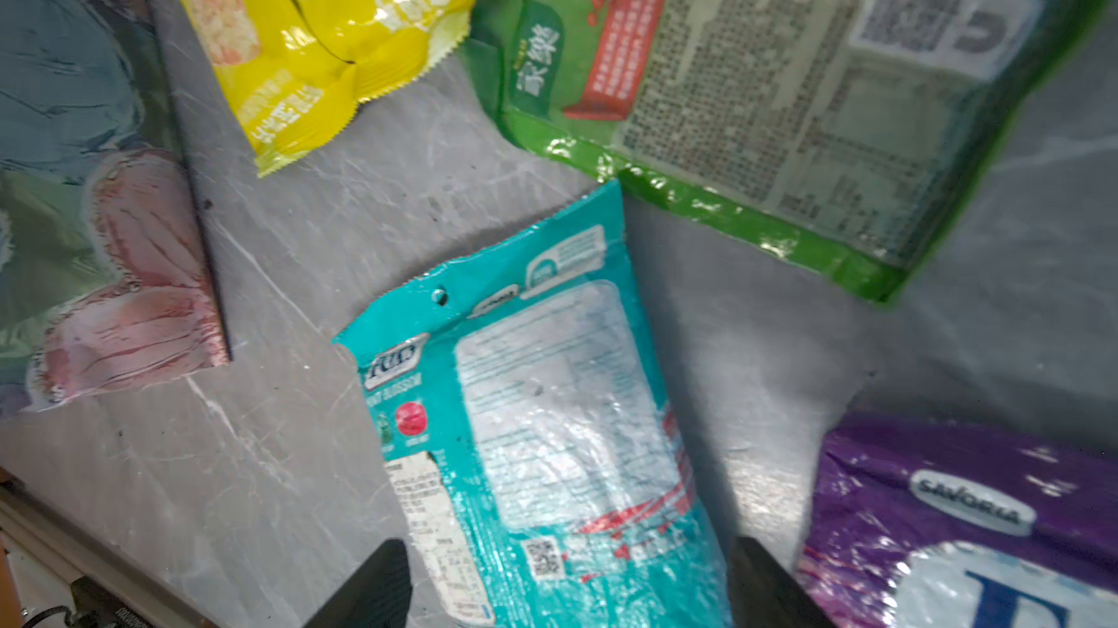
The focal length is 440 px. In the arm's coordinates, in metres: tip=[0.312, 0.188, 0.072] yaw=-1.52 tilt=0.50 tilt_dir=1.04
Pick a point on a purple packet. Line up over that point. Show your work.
Purple packet: pixel (973, 541)
Where the gripper would land: (614, 492)
Gap right in the picture ≈ 0.083 m
Gap up in the picture ≈ -0.001 m
Picture right, in the arm's axes = (cos(yaw), sin(yaw)) = (cos(-1.52), sin(-1.52)) = (0.051, -0.999)
Picture up, in the arm's axes = (-sin(yaw), cos(yaw)) = (0.999, 0.051)
Move = gap right × picture right + gap up × picture up = 0.083 × (0.051, -0.999) + (-0.001) × (0.999, 0.051) = (0.003, -0.083) m
New position = tip + move = (0.312, 0.188) + (0.003, -0.083) = (0.315, 0.105) m
Length of the move = √(0.003² + (-0.083)²) = 0.083 m
Lined up to begin with (within 0.02 m)? 0.083 ≥ 0.02, so no
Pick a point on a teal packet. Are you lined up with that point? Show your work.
Teal packet: pixel (553, 405)
Where the gripper would land: (614, 492)
Gap right in the picture ≈ -0.020 m
Gap up in the picture ≈ 0.020 m
Picture right, in the arm's axes = (cos(yaw), sin(yaw)) = (cos(-1.52), sin(-1.52)) = (0.051, -0.999)
Picture up, in the arm's axes = (-sin(yaw), cos(yaw)) = (0.999, 0.051)
Move = gap right × picture right + gap up × picture up = -0.020 × (0.051, -0.999) + 0.020 × (0.999, 0.051) = (0.019, 0.021) m
New position = tip + move = (0.312, 0.188) + (0.019, 0.021) = (0.331, 0.209) m
Length of the move = √(0.019² + 0.021²) = 0.028 m
Lined up (within 0.02 m)? 0.028 ≥ 0.02, so no
